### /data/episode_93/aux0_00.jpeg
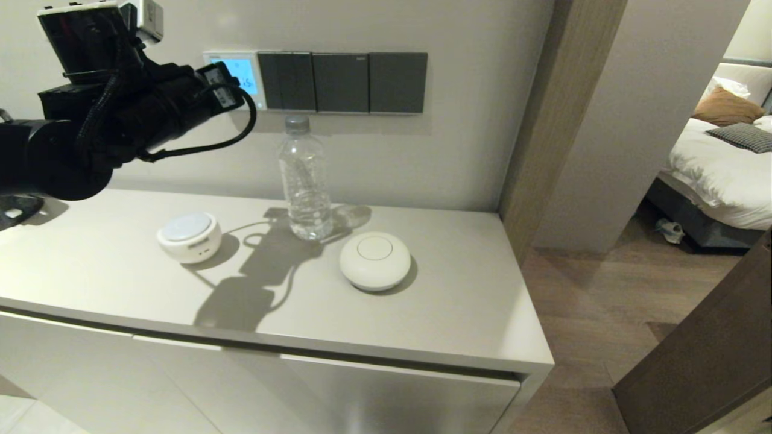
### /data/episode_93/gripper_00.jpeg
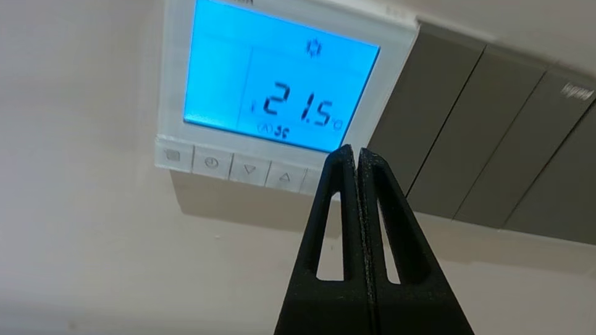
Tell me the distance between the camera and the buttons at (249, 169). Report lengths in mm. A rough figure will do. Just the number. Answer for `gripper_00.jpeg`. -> 178
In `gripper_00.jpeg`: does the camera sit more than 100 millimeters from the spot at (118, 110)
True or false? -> true
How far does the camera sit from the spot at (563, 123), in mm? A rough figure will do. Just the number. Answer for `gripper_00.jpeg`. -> 167
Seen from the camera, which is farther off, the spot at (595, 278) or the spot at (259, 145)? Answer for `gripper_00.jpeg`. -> spot at (595, 278)
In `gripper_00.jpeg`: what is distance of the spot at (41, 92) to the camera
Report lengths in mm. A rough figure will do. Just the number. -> 174
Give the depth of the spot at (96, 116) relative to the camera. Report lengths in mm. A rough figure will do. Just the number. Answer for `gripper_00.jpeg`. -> 181
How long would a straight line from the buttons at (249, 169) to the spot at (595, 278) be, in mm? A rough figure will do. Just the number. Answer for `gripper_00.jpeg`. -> 245
